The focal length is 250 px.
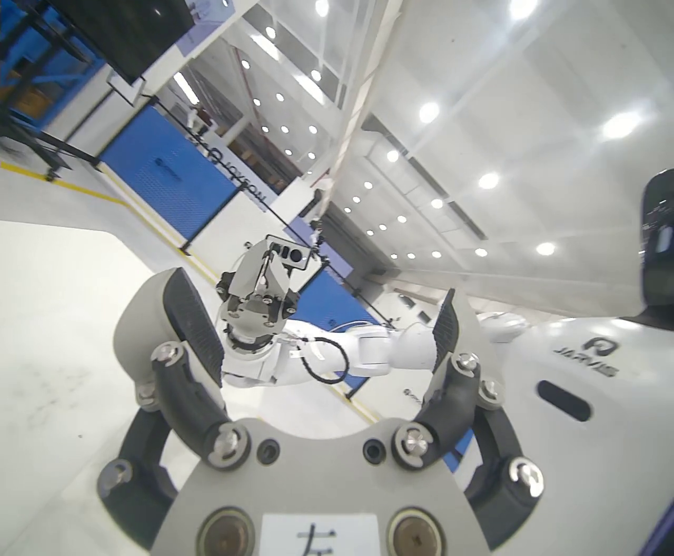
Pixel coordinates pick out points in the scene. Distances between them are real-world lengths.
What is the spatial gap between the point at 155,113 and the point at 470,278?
644.2cm

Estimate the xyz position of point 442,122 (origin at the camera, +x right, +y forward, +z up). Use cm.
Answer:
(152.5, 328.1, 209.2)

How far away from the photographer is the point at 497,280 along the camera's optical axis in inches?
200.02

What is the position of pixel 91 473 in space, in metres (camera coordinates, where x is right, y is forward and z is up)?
(-0.254, 0.242, -0.208)

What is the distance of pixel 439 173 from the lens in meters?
4.044

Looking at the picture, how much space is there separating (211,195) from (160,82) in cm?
136.6

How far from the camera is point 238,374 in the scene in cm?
36.3

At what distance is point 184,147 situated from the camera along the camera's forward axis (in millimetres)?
3138

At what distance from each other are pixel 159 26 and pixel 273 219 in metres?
2.092

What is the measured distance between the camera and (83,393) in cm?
29.8

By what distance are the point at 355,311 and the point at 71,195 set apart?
3264mm

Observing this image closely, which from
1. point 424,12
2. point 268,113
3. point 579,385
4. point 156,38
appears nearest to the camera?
point 579,385

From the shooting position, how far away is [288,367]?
0.393m

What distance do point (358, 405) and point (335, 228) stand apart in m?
4.718

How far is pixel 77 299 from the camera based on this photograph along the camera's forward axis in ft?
1.329

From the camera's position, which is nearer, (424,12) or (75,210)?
(75,210)

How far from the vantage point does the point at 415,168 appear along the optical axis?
448.9cm

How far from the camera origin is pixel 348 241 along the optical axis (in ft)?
23.578

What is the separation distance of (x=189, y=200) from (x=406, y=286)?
5440 millimetres

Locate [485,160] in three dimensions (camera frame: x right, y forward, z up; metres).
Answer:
(2.123, 3.295, 1.601)

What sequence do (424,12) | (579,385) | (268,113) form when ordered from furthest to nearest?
1. (268,113)
2. (424,12)
3. (579,385)

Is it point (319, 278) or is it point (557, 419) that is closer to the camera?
point (557, 419)

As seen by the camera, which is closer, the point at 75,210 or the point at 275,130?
the point at 75,210
